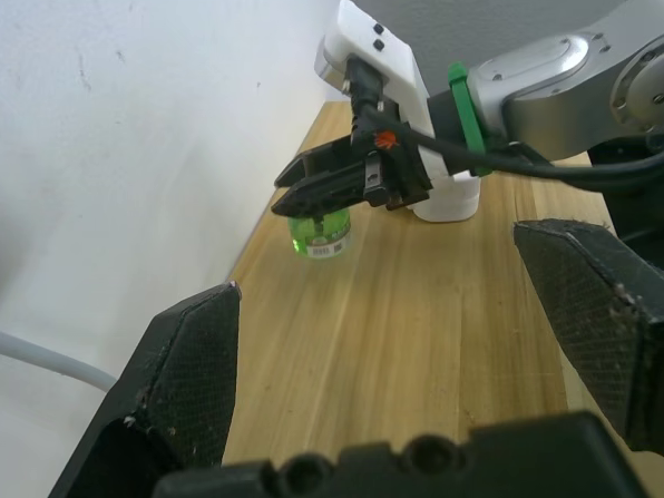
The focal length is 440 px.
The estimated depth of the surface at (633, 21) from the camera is 8.2 in.
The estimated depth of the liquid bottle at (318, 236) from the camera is 12.5 in.
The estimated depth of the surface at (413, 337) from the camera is 11.0 in.
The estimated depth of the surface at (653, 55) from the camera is 7.8 in.
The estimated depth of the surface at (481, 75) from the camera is 9.4 in.
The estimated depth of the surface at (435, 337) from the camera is 11.0 in.
